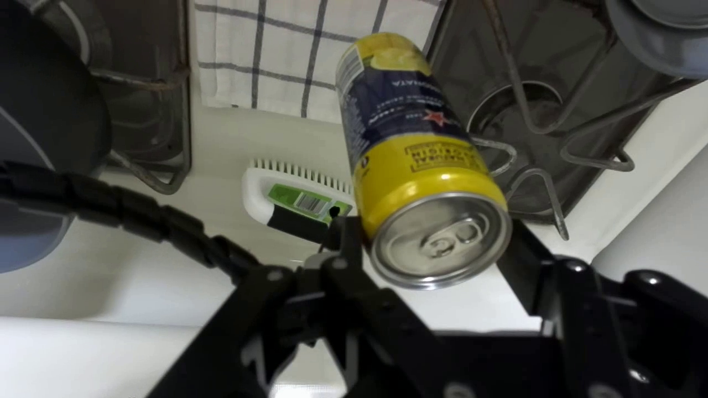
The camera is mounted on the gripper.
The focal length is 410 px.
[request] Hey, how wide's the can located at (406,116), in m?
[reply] 0.048
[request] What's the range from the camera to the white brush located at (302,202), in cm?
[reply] 35.6
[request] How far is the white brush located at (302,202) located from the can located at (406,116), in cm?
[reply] 21.2
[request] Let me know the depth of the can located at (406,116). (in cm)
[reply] 15.8
